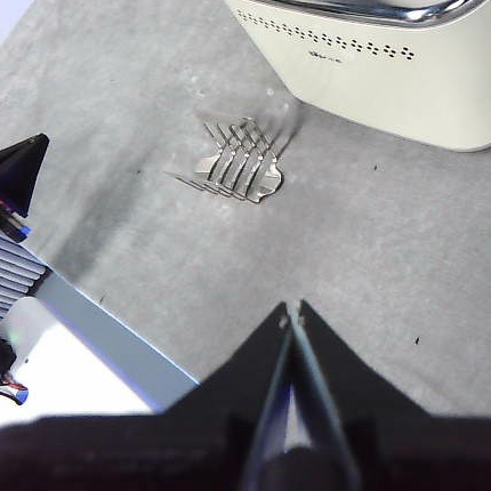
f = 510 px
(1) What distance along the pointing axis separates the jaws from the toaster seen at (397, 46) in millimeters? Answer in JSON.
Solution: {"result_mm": 245}
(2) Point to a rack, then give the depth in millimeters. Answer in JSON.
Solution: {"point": [240, 160], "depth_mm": 548}
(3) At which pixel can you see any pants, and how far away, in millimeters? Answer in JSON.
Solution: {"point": null, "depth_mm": null}
